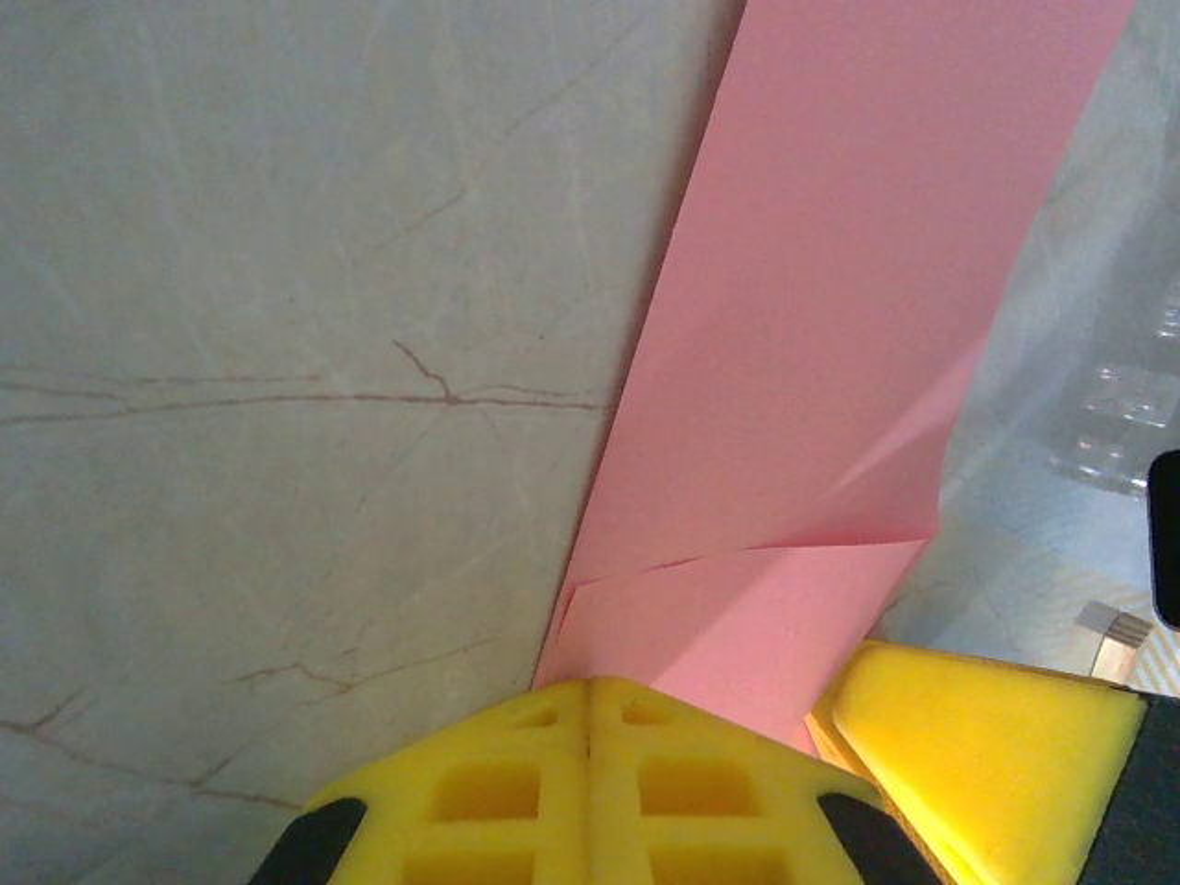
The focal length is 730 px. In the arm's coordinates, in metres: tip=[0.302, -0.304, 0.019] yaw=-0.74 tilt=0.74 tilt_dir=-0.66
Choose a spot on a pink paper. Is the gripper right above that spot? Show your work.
Pink paper: at (882, 148)
Spot straight below the gripper: (577, 712)
Error right in the image ~ 0.054 m
Error up in the image ~ 0.067 m
Image right, in the arm's axes = (cos(yaw), sin(yaw)) = (cos(-0.74), sin(-0.74)) = (0.738, -0.674)
Image up, in the arm's axes = (-sin(yaw), cos(yaw)) = (0.674, 0.738)
Move = error right * image right + error up * image up = 0.054 * (0.738, -0.674) + 0.067 * (0.674, 0.738) = (0.085, 0.013) m
Target = tip + move = (0.302, -0.304) + (0.085, 0.013) = (0.387, -0.291) m
Length of the move = sqrt(0.085**2 + 0.013**2) = 0.086 m
Lined up (within 0.02 m)? 0.086 >= 0.02, so no
